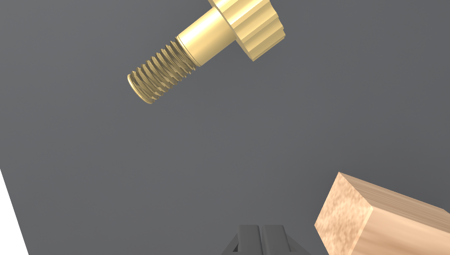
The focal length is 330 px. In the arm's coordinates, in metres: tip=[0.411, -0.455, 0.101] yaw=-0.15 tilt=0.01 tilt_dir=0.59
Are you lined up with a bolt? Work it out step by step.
Bolt: at (208, 42)
Going straight down, the gripper lands at: (251, 185)
Gap right in the picture ≈ -0.019 m
Gap up in the picture ≈ 0.069 m
Picture right, in the arm's axes = (cos(yaw), sin(yaw)) = (cos(-0.15), sin(-0.15)) = (0.989, -0.149)
Picture up, in the arm's axes = (-sin(yaw), cos(yaw)) = (0.149, 0.989)
Move = gap right × picture right + gap up × picture up = -0.019 × (0.989, -0.149) + 0.069 × (0.149, 0.989) = (-0.009, 0.071) m
New position = tip + move = (0.411, -0.455) + (-0.009, 0.071) = (0.402, -0.384) m
Length of the move = √((-0.009)² + 0.071²) = 0.072 m
Lined up (within 0.02 m)? 0.072 ≥ 0.02, so no
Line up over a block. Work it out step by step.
Block: at (380, 221)
Going straight down, the gripper lands at: (251, 185)
Gap right in the picture ≈ 0.047 m
Gap up in the picture ≈ 0.001 m
Picture right, in the arm's axes = (cos(yaw), sin(yaw)) = (cos(-0.15), sin(-0.15)) = (0.989, -0.149)
Picture up, in the arm's axes = (-sin(yaw), cos(yaw)) = (0.149, 0.989)
Move = gap right × picture right + gap up × picture up = 0.047 × (0.989, -0.149) + 0.001 × (0.149, 0.989) = (0.047, -0.006) m
New position = tip + move = (0.411, -0.455) + (0.047, -0.006) = (0.458, -0.461) m
Length of the move = √(0.047² + (-0.006)²) = 0.047 m
Lined up before the move (within 0.02 m)? 0.047 ≥ 0.02, so no
